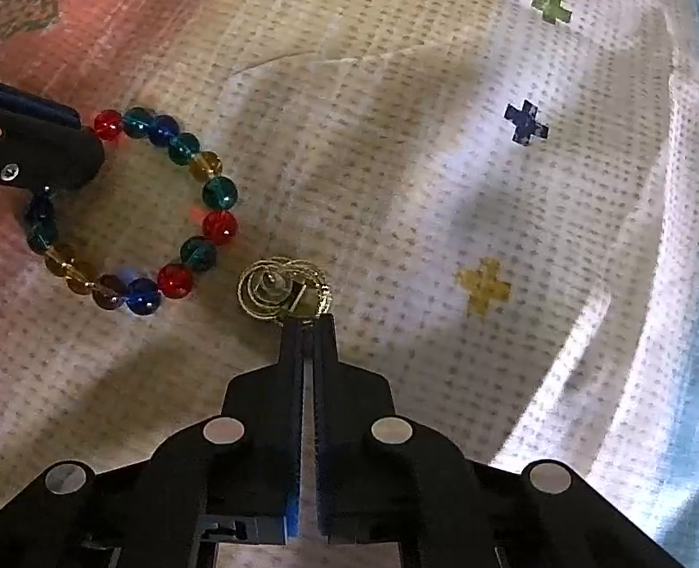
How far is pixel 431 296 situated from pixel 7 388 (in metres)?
0.117

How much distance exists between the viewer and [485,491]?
7.3 cm

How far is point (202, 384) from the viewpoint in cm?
11.9

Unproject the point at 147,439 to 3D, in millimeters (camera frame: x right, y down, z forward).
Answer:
(-49, 40, 114)

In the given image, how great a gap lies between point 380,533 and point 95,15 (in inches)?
7.00

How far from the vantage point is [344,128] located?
0.140 meters

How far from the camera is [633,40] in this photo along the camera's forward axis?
16.2 cm

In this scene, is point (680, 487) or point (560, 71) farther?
point (560, 71)

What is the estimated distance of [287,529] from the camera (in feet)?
0.224

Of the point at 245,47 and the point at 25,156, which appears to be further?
the point at 245,47

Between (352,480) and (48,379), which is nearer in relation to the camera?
(352,480)

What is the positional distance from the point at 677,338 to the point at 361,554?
0.369 feet

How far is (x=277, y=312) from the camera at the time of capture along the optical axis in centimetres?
12.6

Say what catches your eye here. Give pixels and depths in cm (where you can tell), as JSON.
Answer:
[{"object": "cloth", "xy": [563, 170], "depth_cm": 14.3}, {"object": "bracelet", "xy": [221, 225]}]

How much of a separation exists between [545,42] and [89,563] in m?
0.192

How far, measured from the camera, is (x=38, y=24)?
0.139 m

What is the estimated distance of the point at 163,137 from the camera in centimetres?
13.4

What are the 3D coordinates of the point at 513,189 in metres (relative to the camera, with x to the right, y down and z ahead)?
(0.048, -0.027, 0.140)
